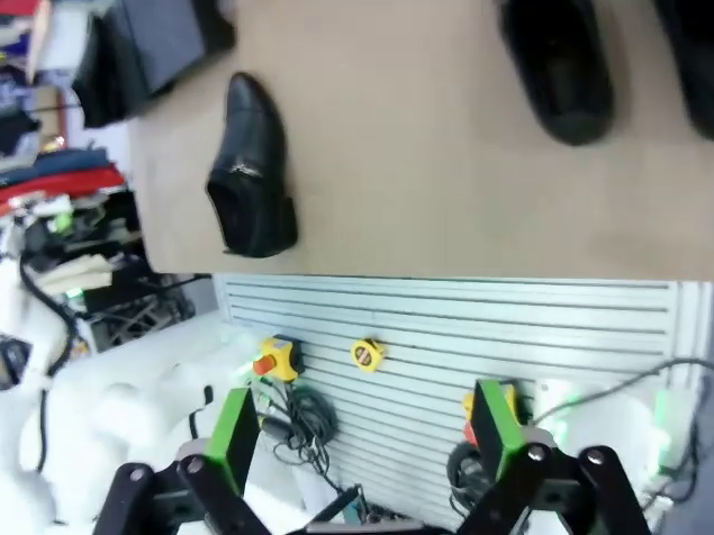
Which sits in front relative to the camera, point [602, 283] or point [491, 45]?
Point [491, 45].
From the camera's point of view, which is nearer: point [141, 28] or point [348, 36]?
Point [348, 36].
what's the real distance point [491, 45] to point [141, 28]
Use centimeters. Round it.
About 62 cm.
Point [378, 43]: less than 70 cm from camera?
Yes.
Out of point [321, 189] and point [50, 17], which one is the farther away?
Point [50, 17].
